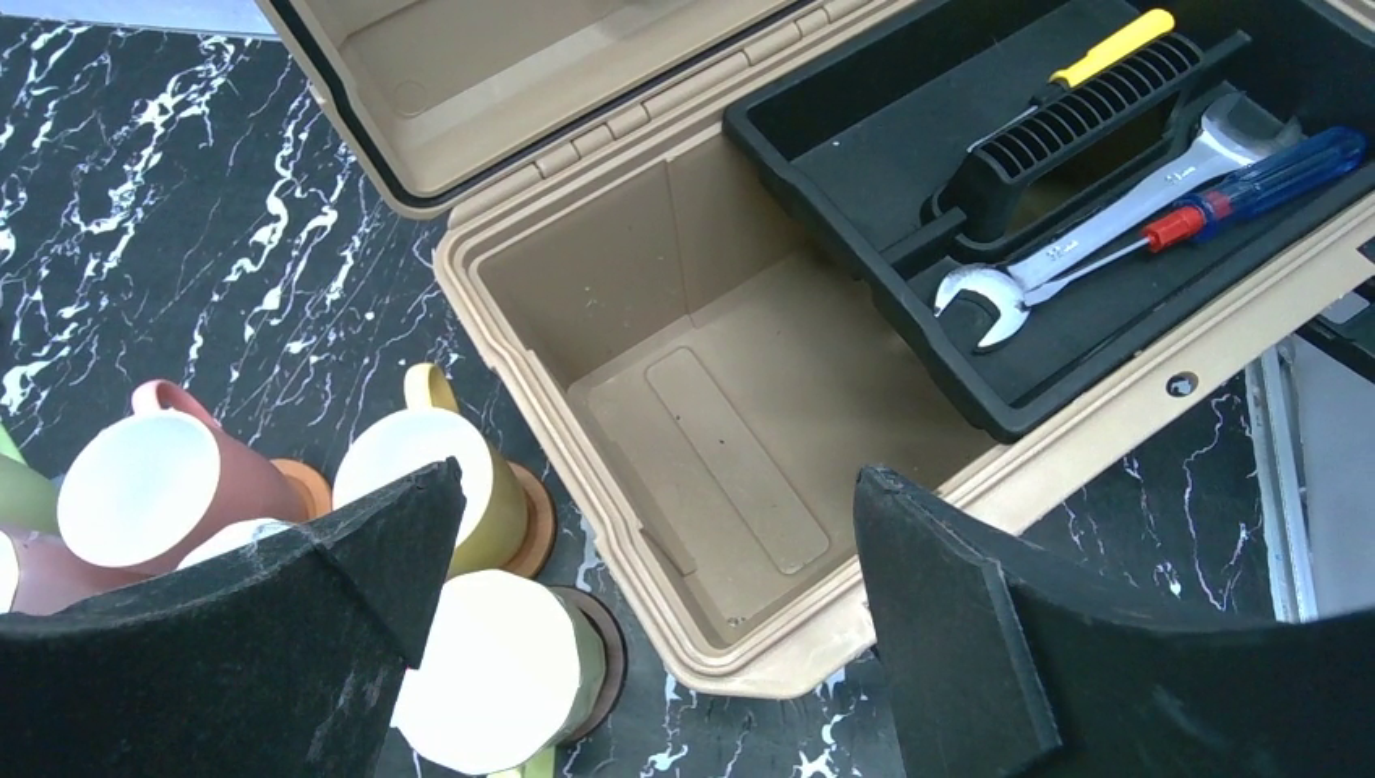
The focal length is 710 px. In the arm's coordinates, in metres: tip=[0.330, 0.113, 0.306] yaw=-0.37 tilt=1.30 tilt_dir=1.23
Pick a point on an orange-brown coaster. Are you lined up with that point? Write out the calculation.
Orange-brown coaster: pixel (542, 530)
Spot straight below the gripper: (715, 626)
Error right in the image: about -0.106 m
Error up in the image: about 0.058 m
Image right, in the arm's axes = (cos(yaw), sin(yaw)) = (cos(-0.37), sin(-0.37)) = (0.932, -0.362)
Image up, in the arm's axes = (-sin(yaw), cos(yaw)) = (0.362, 0.932)
Move = error right * image right + error up * image up = -0.106 * (0.932, -0.362) + 0.058 * (0.362, 0.932) = (-0.078, 0.092) m
Target = tip + move = (0.330, 0.113) + (-0.078, 0.092) = (0.252, 0.205) m
Distance to move = sqrt((-0.078)^2 + 0.092^2) = 0.121 m
Lined up (within 0.02 m)? 0.121 >= 0.02, so no
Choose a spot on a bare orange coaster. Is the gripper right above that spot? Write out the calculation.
Bare orange coaster: pixel (307, 482)
Spot straight below the gripper: (715, 626)
Error right in the image: about -0.264 m
Error up in the image: about 0.093 m
Image right, in the arm's axes = (cos(yaw), sin(yaw)) = (cos(-0.37), sin(-0.37)) = (0.932, -0.362)
Image up, in the arm's axes = (-sin(yaw), cos(yaw)) = (0.362, 0.932)
Move = error right * image right + error up * image up = -0.264 * (0.932, -0.362) + 0.093 * (0.362, 0.932) = (-0.212, 0.182) m
Target = tip + move = (0.330, 0.113) + (-0.212, 0.182) = (0.118, 0.295) m
Distance to move = sqrt((-0.212)^2 + 0.182^2) = 0.279 m
Lined up (within 0.02 m)? 0.279 >= 0.02, so no
